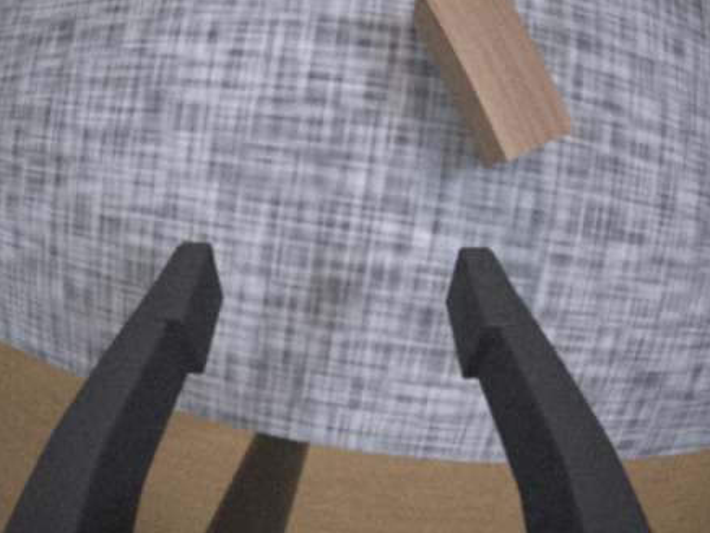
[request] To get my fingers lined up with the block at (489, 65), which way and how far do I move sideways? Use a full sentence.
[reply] Taken left-right from the claw, the block at (489, 65) is located 2.4 inches to the right.
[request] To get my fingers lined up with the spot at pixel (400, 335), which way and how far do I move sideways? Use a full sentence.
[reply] Taken left-right from the claw, the spot at pixel (400, 335) is located 1.3 inches to the right.
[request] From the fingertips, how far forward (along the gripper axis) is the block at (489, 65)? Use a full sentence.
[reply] The fingertips would draw even with the block at (489, 65) after a forward move of 2.5 inches.
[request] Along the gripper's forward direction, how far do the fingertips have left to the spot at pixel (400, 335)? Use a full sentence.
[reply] Along the gripper's pointing direction, the spot at pixel (400, 335) lies ahead of the fingertips by 1.4 inches.
